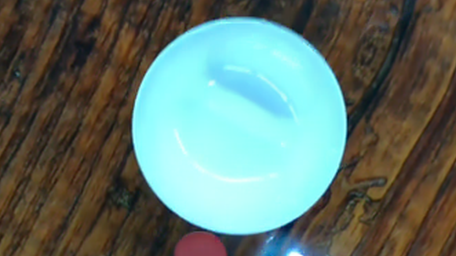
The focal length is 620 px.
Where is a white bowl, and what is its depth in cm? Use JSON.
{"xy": [240, 106], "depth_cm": 51.0}
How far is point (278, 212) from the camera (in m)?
0.463
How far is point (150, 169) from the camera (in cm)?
45.4
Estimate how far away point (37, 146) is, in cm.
51.1
